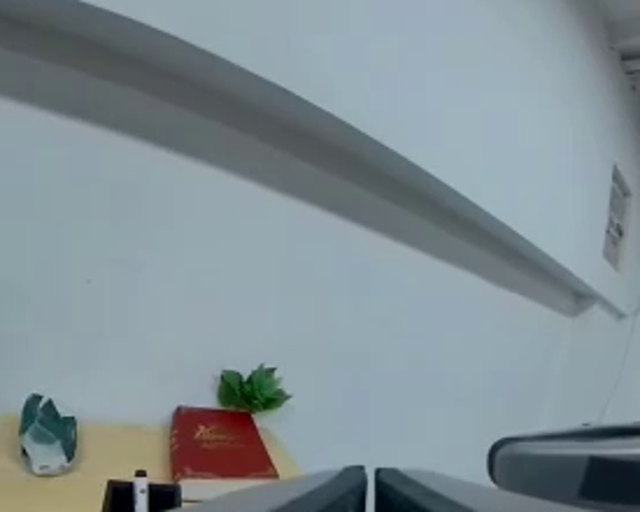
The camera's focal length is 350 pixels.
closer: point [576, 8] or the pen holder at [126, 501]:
the pen holder at [126, 501]
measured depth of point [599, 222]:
150 centimetres
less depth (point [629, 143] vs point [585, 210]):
point [585, 210]
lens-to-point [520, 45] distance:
110 centimetres
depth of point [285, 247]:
87 centimetres
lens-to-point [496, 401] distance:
136 centimetres
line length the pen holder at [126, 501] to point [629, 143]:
291 centimetres
